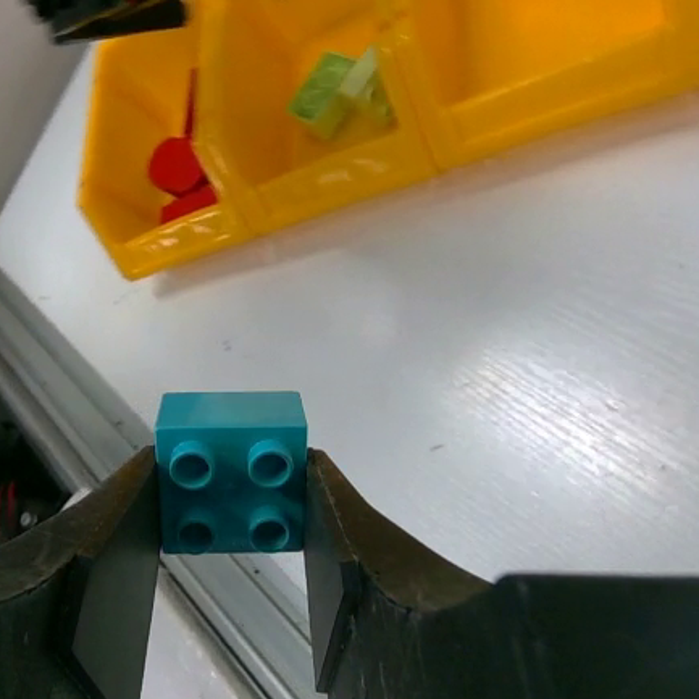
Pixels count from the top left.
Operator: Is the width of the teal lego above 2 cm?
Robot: Yep.
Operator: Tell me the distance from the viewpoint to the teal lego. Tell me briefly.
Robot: Looks like 13.0 cm.
